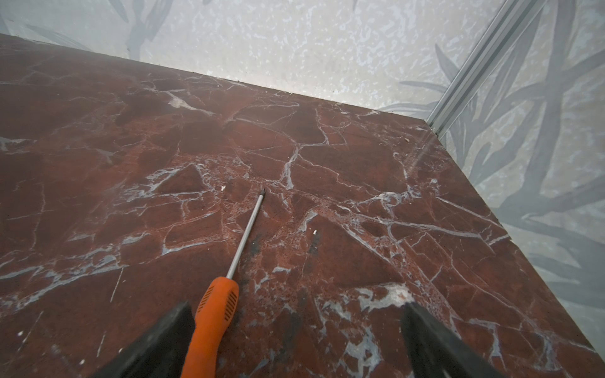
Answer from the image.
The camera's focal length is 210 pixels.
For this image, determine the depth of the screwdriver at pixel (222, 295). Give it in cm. It's 13.6cm away.
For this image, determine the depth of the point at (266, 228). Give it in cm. It's 19.8cm away.
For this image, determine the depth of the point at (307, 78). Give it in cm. It's 41.3cm away.
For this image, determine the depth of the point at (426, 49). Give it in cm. It's 38.1cm away.
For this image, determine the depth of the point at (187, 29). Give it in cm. It's 36.0cm away.
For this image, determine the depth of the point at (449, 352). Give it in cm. It's 6.5cm away.
